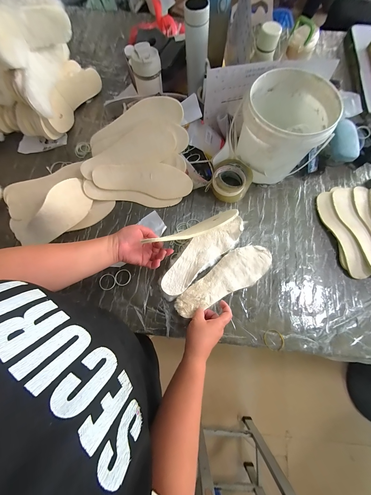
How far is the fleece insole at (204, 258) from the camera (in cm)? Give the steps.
Endpoints: (161, 288), (241, 219)
Real size ≈ 28.5 cm
Apparent size = √((241 - 161)² + (288 - 219)²) = 106 px
Focal length ≈ 200 px
Depth = focal length · real size / apparent size = 200 · 28.5 / 106 = 53.8 cm
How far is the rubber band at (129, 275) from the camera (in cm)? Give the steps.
Endpoints: (122, 268), (122, 286)
Real size ≈ 4.7 cm
Apparent size = 286 - 268 = 18 px
Depth = focal length · real size / apparent size = 200 · 4.7 / 18 = 52.2 cm
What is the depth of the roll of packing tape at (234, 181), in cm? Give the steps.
Endpoints: (231, 159), (231, 203)
Real size ≈ 12.7 cm
Apparent size = 203 - 159 = 44 px
Depth = focal length · real size / apparent size = 200 · 12.7 / 44 = 57.7 cm
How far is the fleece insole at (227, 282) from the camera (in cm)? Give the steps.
Endpoints: (184, 317), (264, 248)
Real size ≈ 26.9 cm
Apparent size = √((264 - 184)² + (317 - 248)²) = 106 px
Depth = focal length · real size / apparent size = 200 · 26.9 / 106 = 50.8 cm
